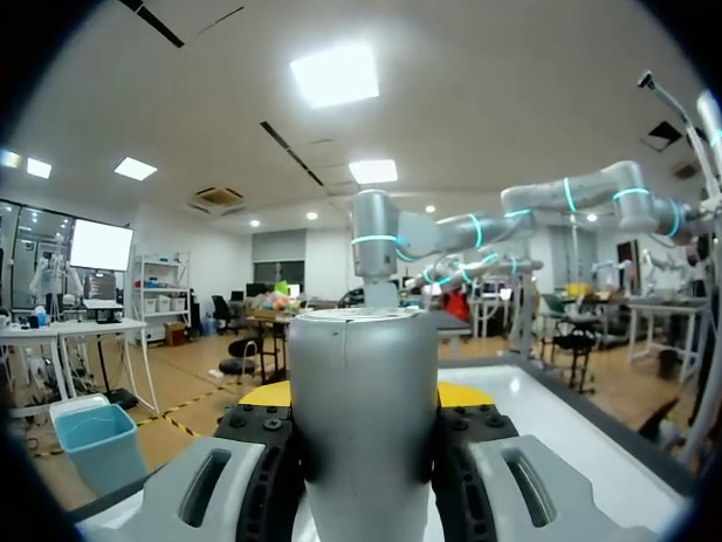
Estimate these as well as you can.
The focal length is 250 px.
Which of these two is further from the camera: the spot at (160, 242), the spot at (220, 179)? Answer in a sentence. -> The spot at (160, 242) lies farther out.
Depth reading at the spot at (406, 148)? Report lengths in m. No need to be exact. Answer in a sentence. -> The camera is 2.7 m from the spot at (406, 148).
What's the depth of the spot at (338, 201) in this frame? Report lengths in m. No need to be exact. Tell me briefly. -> Estimated at 4.3 m.
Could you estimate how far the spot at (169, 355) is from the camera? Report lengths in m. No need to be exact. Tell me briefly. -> Looks like 2.7 m.
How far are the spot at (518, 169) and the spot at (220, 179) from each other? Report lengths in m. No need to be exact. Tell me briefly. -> roughly 4.3 m
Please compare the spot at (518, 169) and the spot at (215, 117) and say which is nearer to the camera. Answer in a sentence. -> The spot at (215, 117) is nearer the lens.
